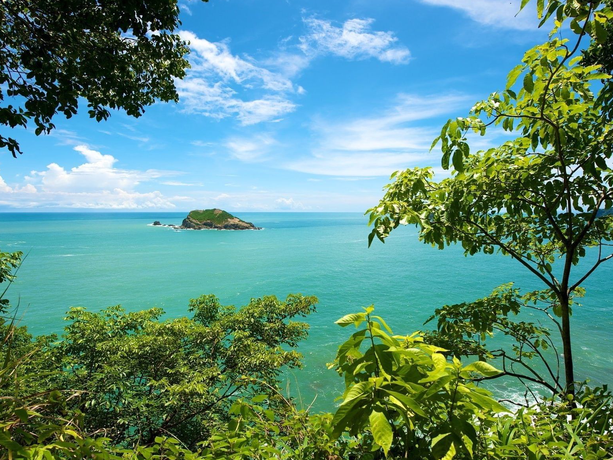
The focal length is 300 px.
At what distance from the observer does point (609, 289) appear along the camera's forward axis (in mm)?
37857

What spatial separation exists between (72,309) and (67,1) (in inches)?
353

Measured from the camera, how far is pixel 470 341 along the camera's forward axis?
3727 mm

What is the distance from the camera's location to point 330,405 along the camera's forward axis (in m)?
14.3

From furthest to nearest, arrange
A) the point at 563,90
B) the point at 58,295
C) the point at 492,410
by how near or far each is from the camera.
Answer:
the point at 58,295, the point at 563,90, the point at 492,410

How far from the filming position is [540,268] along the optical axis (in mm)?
3565

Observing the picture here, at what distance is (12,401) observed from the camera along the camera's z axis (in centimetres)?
125

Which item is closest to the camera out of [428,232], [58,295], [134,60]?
[428,232]

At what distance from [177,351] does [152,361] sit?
2.30 ft

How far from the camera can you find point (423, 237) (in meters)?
3.53

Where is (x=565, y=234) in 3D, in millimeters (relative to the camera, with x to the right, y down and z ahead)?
(3249, 65, 3655)

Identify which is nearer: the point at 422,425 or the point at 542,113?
the point at 422,425

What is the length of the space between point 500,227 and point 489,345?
21.9m

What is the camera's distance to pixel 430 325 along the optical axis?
24594mm

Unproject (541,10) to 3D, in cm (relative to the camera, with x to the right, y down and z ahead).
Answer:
(145, -135, 180)

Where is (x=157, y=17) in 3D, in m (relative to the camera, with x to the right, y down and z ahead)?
(-2.00, -2.86, 4.11)

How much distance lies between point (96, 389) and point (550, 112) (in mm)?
10437

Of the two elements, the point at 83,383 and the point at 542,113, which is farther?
the point at 83,383

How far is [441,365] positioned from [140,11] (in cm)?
511

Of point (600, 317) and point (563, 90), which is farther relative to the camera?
point (600, 317)

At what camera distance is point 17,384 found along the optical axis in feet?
4.28

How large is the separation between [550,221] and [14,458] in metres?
4.23

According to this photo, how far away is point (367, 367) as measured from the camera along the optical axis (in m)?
1.33
